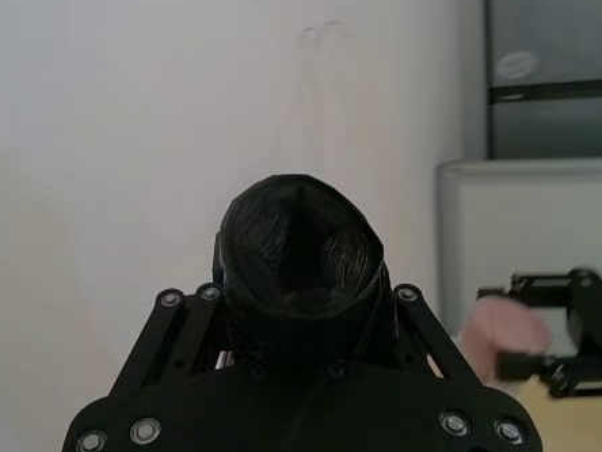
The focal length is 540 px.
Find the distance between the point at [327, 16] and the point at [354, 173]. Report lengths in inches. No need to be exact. About 6in, straight-line.
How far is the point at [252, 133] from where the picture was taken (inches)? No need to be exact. It's about 15in away.
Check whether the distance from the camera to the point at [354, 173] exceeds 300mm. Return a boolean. true
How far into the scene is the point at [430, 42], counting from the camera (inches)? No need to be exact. About 30in from the camera.
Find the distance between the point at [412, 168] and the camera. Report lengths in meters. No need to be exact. About 0.73m from the camera.
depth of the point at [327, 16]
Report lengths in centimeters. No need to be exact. That's 47cm.
